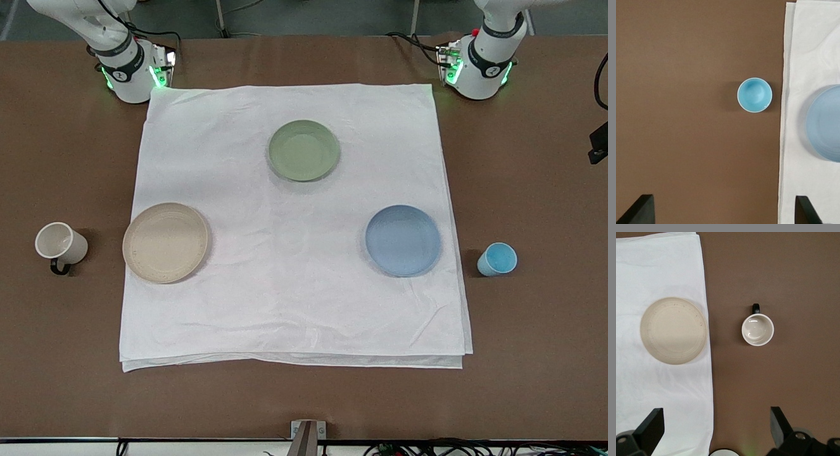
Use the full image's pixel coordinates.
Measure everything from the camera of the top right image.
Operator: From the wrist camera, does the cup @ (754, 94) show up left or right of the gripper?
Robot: right
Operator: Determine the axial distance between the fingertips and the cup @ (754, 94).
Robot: around 439mm
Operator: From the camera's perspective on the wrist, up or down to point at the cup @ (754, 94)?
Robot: up
